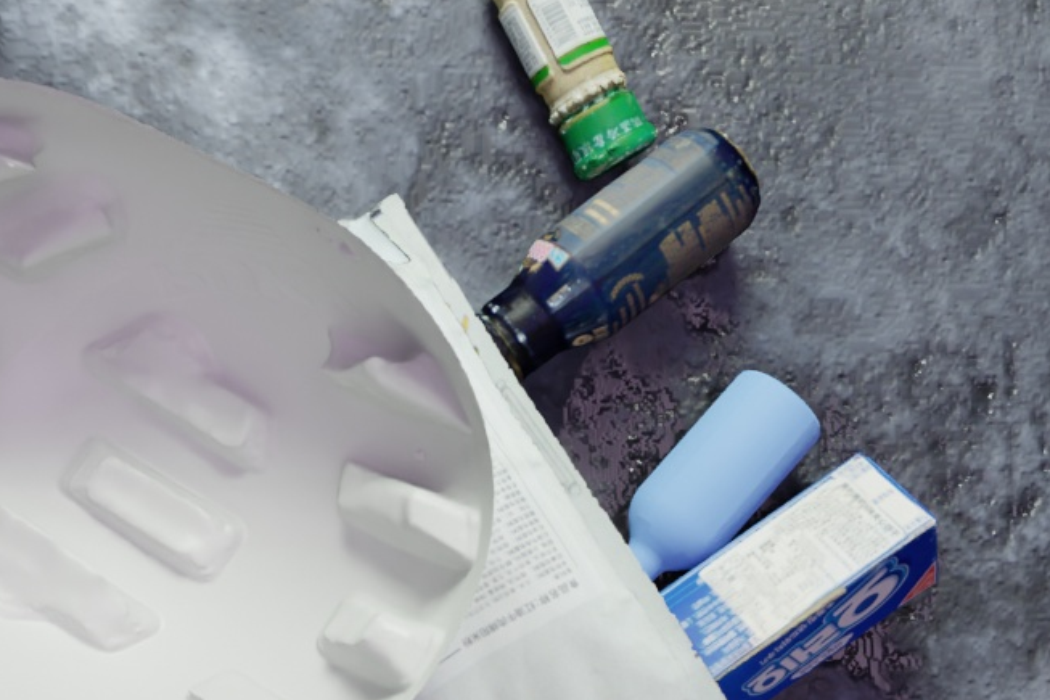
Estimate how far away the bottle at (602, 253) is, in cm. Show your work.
Edges: (497, 347), (743, 154)
True size ≈ 14.3 cm
Size in pixels = √((743 - 497)² + (347 - 154)²) = 313 px
Focal length ≈ 1480 px
Distance from the camera = focal length × true size / size in pixels = 1480 × 14.3 / 313 = 67.6 cm
